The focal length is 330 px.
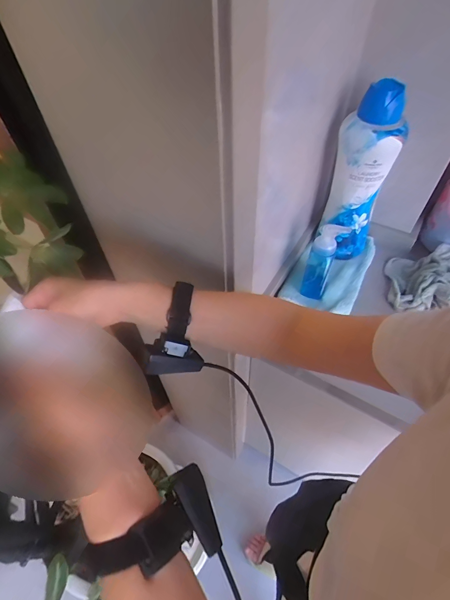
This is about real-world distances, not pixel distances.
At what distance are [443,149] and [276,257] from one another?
1.480ft

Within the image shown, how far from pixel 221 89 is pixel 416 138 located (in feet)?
1.938

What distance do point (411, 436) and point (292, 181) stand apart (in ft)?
1.895

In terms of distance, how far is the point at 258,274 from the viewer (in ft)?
2.414

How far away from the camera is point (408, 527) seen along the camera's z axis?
0.771 feet

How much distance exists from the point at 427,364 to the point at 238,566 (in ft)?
3.726

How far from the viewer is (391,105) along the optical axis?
500 mm

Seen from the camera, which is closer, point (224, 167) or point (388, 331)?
point (388, 331)

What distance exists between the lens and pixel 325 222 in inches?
28.35

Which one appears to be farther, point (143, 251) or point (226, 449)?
point (226, 449)

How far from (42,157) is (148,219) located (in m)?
0.217

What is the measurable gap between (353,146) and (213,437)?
3.657 feet

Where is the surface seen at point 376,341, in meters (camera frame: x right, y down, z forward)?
(0.138, 0.038, 0.300)

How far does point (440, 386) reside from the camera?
0.268 meters

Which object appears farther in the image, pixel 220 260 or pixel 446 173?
pixel 446 173

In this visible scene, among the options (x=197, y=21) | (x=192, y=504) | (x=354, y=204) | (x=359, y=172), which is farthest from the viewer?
(x=354, y=204)

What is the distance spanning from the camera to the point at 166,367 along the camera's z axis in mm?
386

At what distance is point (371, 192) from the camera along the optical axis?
2.035 ft

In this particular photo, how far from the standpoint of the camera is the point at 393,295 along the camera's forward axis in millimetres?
678

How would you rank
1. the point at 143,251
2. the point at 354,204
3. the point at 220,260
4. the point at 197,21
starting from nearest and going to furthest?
1. the point at 197,21
2. the point at 220,260
3. the point at 143,251
4. the point at 354,204

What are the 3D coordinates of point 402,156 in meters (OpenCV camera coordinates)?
(0.400, -0.325, 0.745)

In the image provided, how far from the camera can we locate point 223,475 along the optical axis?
1.266m

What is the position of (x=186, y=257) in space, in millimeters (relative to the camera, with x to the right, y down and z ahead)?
(-55, -61, 472)
